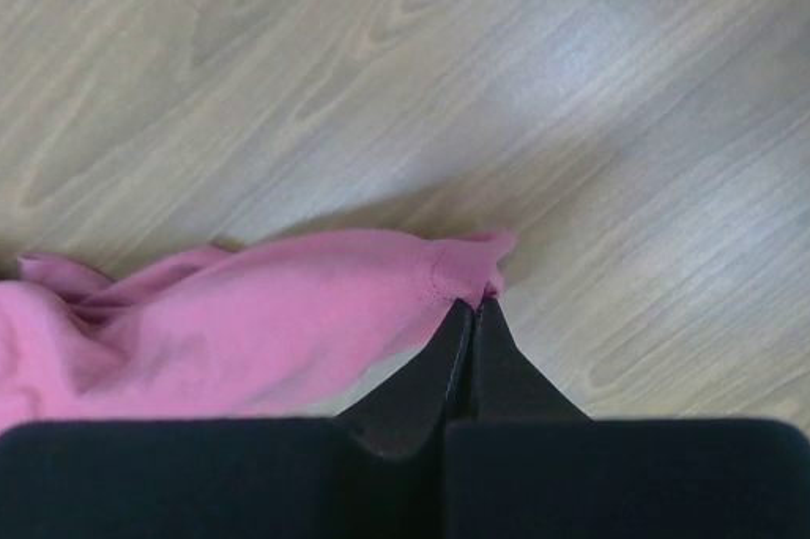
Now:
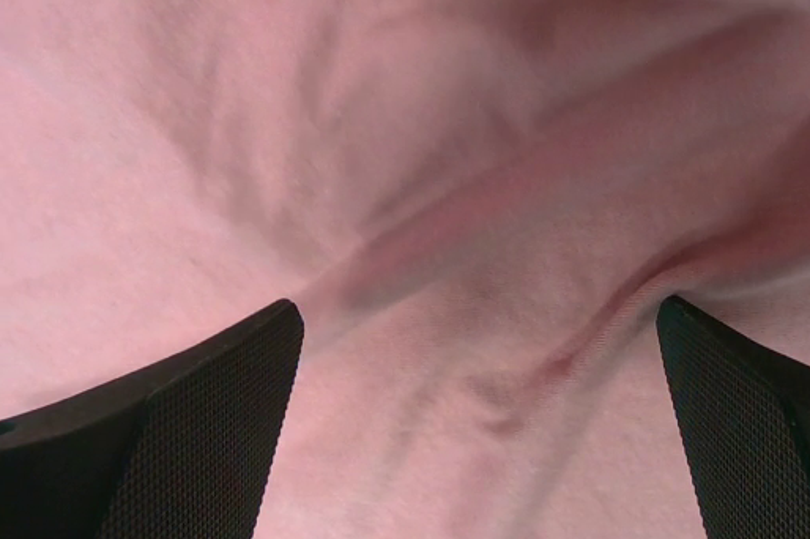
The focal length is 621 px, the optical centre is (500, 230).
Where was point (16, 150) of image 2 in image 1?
[14, 78]
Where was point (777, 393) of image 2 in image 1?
on the gripper
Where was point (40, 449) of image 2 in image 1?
on the gripper
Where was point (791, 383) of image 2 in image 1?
on the gripper
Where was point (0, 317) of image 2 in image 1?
out of view
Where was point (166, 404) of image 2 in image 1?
on the gripper
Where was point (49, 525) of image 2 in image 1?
on the gripper
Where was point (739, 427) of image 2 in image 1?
on the gripper
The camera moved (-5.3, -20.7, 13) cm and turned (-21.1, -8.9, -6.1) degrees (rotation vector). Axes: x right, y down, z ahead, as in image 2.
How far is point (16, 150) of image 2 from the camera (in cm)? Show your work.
Match in image 1: (14, 78)
Lens distortion: too large to triangulate
Depth by eye ~ 18.6 cm
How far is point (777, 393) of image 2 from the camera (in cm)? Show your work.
Match in image 1: it moves with the camera, so can't triangulate
Depth by eye ~ 8.7 cm
